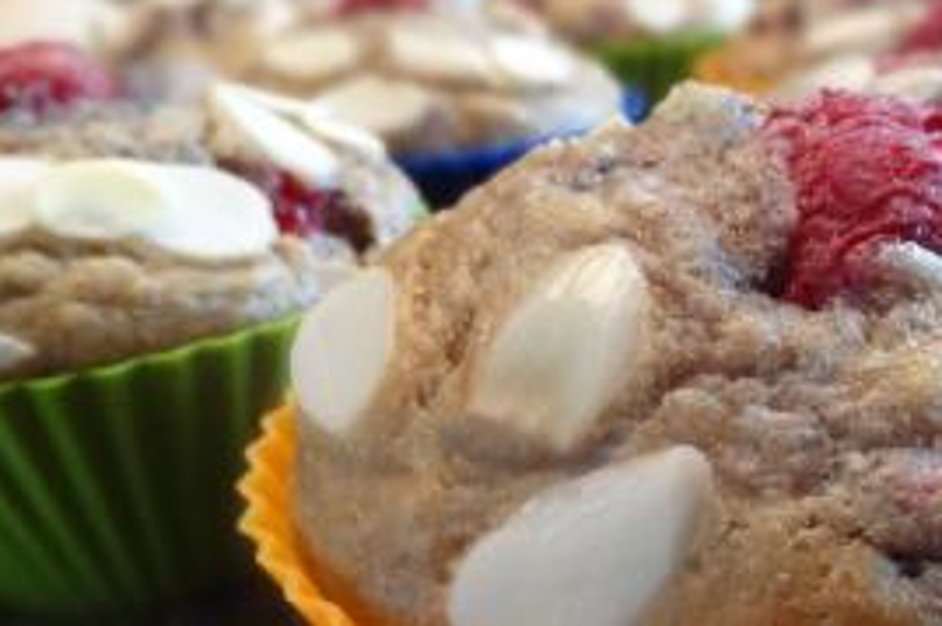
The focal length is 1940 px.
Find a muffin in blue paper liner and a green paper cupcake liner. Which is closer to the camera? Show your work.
Muffin in blue paper liner: at (432, 78), depth ≈ 25.4 cm
Green paper cupcake liner: at (71, 466), depth ≈ 18.7 cm
Compare the depths: 18.7 < 25.4
Closer: green paper cupcake liner
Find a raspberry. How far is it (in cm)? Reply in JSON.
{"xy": [915, 194], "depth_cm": 13.7}
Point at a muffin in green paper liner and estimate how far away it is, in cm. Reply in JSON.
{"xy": [61, 313], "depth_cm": 17.9}
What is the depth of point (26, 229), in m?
0.18
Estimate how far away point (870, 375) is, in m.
0.13
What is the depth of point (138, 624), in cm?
20.2
